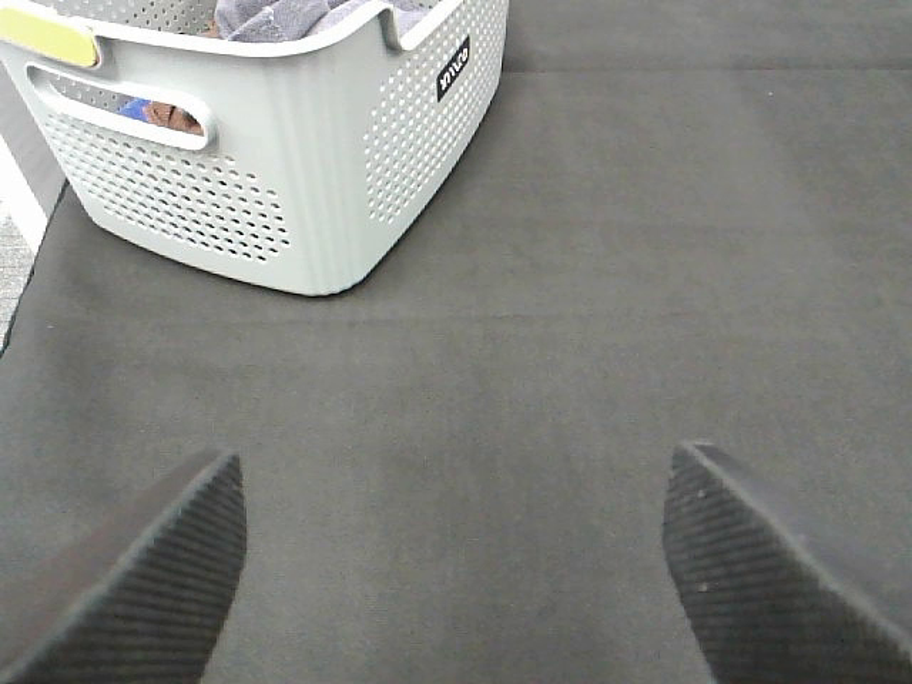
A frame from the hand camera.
Relative to the gripper's current aim, how far over and up or down is the grey perforated basket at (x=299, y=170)?
Options: right 8.1 cm, up 0.6 cm | left 8.1 cm, up 0.6 cm

left 8.1 cm, up 0.6 cm

How far away along the pointing direction is the grey perforated basket from the gripper fingertips?
Options: 29.5 cm | 16.0 cm

29.5 cm

